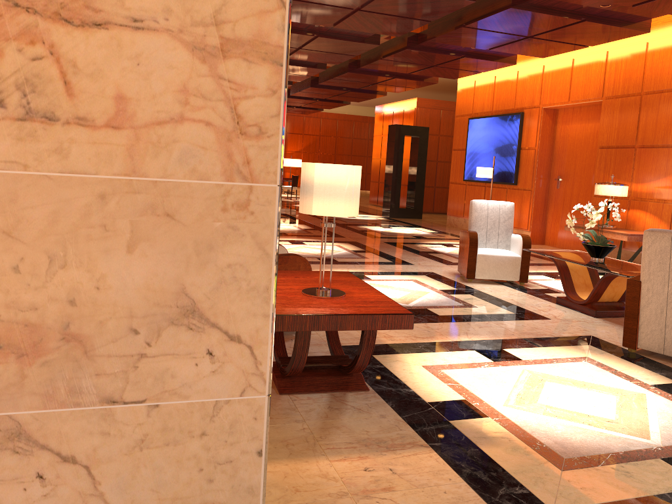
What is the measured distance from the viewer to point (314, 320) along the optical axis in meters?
2.84

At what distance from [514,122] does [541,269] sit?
4.49 m

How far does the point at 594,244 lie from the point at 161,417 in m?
5.30

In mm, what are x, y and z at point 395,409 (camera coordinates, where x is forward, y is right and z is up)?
(3075, 314, -958)

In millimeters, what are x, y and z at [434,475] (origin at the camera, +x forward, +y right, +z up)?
(2432, 410, -1032)

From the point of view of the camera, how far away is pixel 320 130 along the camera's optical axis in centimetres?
2670

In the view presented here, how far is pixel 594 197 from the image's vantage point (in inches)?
383

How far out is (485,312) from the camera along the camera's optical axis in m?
5.44

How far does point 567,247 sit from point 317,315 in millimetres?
9126

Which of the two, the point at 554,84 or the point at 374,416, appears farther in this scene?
the point at 554,84

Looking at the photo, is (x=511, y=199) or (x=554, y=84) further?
(x=511, y=199)

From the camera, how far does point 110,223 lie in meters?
1.46

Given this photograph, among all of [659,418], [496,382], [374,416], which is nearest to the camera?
[374,416]

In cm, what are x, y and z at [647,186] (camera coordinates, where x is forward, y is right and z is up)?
(873, 467, 64)

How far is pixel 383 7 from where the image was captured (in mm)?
7284

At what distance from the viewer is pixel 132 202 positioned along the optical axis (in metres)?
1.47

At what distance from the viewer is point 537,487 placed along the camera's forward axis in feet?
7.84

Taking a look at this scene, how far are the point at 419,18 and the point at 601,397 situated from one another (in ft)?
18.7

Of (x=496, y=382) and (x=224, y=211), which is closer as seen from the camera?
(x=224, y=211)

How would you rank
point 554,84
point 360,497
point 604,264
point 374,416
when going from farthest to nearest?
point 554,84, point 604,264, point 374,416, point 360,497

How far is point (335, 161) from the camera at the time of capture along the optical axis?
27.1 m

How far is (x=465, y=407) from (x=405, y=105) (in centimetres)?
1604

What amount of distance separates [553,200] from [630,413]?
855cm
